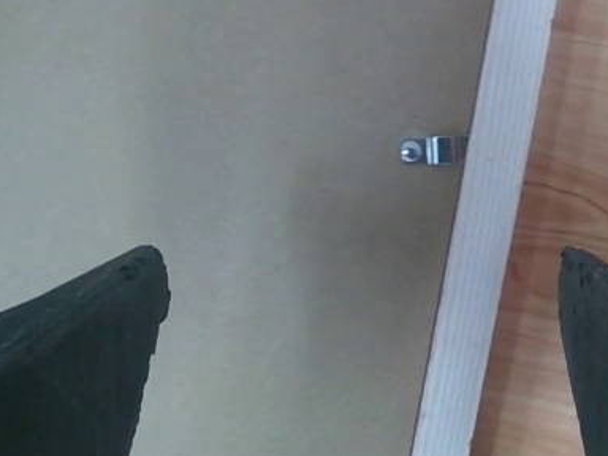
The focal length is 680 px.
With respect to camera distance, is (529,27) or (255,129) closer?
(529,27)

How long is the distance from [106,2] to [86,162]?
0.162 ft

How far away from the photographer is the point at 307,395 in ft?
0.699

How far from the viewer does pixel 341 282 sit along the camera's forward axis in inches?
8.08

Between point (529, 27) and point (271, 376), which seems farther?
point (271, 376)

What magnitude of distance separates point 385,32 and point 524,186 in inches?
2.34

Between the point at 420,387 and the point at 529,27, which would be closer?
the point at 529,27

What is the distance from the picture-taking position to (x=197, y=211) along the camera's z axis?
0.697ft

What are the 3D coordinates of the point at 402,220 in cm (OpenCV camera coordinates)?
(2.9, -0.2, 19.8)

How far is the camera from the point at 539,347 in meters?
0.194

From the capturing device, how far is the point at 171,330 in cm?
22.0

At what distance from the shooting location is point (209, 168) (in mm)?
210

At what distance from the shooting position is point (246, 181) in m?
0.207

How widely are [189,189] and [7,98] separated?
6.6 cm

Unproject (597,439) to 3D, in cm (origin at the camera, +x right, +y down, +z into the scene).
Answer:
(5.1, 3.6, 11.4)

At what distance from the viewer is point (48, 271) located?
227 mm

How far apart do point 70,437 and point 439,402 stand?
0.113m

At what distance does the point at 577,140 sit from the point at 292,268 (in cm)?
9.1

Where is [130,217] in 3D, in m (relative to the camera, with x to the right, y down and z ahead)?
(-0.053, -0.004, 0.218)

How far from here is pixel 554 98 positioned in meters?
0.182
